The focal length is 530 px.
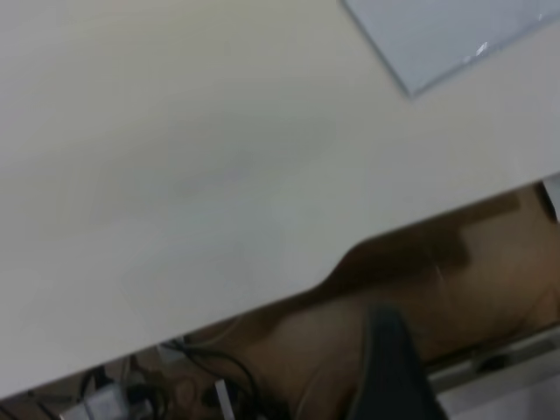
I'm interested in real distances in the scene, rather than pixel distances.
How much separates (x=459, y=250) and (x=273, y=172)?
0.967 m

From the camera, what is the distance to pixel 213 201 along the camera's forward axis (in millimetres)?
469

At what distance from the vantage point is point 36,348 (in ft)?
1.447

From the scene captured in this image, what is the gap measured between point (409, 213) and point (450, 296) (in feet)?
2.971

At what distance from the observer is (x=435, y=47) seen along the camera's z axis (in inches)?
19.68

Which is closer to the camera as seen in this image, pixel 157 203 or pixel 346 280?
pixel 157 203

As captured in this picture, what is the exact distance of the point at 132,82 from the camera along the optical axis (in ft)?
1.612

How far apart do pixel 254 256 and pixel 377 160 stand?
0.139 metres

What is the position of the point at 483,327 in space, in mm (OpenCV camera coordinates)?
(473, 267, 1294)

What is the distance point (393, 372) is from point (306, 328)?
1.201 metres

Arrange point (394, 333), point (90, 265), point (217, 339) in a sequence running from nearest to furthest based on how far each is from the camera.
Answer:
1. point (394, 333)
2. point (90, 265)
3. point (217, 339)

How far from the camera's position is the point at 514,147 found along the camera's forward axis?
48.3cm

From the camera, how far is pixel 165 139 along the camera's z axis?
1.576 feet

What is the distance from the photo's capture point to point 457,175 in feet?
1.565

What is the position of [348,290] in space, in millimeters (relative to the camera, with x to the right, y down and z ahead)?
(151, 178, 1294)

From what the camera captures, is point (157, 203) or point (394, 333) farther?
point (157, 203)

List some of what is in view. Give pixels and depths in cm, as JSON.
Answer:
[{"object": "bag", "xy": [446, 36], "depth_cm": 50.3}]

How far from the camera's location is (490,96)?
1.615 feet
